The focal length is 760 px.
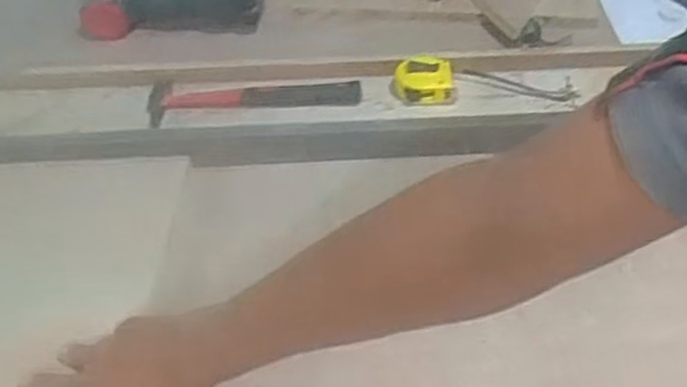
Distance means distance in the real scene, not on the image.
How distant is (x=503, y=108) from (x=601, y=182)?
591 millimetres

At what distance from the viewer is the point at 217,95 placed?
95.1 cm

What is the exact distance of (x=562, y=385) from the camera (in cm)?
62.1

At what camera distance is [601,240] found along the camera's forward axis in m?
0.319

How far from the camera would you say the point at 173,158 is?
864mm

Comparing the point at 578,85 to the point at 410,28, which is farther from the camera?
the point at 410,28

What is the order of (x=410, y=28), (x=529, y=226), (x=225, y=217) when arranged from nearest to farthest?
(x=529, y=226)
(x=225, y=217)
(x=410, y=28)

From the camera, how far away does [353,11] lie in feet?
3.650

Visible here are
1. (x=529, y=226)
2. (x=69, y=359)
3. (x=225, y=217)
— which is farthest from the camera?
(x=225, y=217)

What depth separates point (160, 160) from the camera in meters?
0.862

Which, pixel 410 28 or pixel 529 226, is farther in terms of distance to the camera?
pixel 410 28

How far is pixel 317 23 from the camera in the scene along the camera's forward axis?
1.099m

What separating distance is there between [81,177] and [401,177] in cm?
34.0

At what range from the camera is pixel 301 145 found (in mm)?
853

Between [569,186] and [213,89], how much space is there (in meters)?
0.697

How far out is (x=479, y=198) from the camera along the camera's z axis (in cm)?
35.4

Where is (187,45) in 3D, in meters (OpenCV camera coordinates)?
(-0.212, -0.207, 1.086)

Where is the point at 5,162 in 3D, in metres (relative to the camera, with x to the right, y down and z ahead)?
(-0.365, -0.035, 0.892)

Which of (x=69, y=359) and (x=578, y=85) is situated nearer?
(x=69, y=359)

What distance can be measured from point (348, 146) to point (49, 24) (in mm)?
779

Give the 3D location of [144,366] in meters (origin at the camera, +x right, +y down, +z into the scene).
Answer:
(-0.129, 0.114, 0.531)

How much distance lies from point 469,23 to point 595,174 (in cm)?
79.6

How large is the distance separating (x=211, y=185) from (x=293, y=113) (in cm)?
13.6
